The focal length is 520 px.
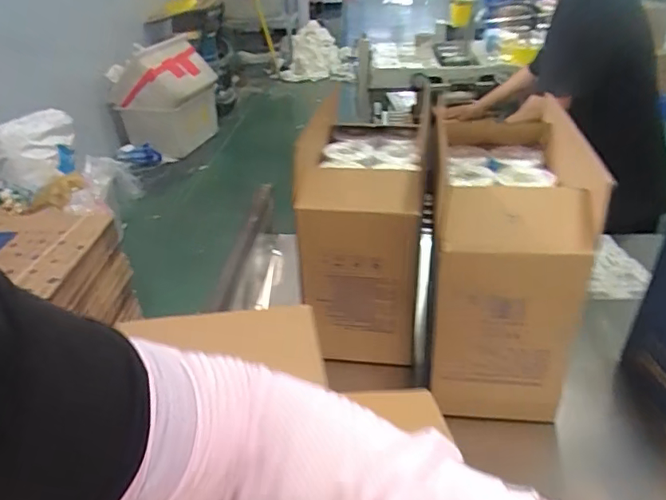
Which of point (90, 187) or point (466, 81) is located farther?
point (90, 187)

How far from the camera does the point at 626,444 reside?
882mm

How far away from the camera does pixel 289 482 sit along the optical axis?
0.970 ft

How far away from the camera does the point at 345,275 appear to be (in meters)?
0.893

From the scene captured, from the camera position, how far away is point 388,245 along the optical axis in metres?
0.836

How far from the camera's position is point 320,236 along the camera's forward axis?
0.857 m

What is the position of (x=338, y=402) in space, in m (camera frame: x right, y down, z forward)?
(0.004, 0.101, 0.340)

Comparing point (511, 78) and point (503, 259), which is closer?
point (503, 259)

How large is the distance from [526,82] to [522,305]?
1.306 meters

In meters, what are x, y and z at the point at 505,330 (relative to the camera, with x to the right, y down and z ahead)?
(0.257, 0.119, 0.767)

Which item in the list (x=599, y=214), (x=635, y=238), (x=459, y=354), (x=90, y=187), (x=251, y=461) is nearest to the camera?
(x=251, y=461)

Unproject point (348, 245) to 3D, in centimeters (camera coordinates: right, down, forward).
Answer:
(2.7, -0.7, 85.3)

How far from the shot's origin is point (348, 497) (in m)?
0.284

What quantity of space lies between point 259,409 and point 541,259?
497 millimetres

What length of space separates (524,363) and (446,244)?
0.791 ft

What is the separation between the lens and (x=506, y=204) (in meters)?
0.708

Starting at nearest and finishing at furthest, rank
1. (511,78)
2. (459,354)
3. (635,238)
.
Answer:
1. (459,354)
2. (635,238)
3. (511,78)

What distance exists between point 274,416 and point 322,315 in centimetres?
63.6

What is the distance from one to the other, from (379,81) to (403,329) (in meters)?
1.238

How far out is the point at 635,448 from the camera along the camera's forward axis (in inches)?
34.85

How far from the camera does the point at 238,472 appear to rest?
11.80 inches

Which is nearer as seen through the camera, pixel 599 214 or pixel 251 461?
pixel 251 461

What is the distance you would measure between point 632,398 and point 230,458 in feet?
2.891
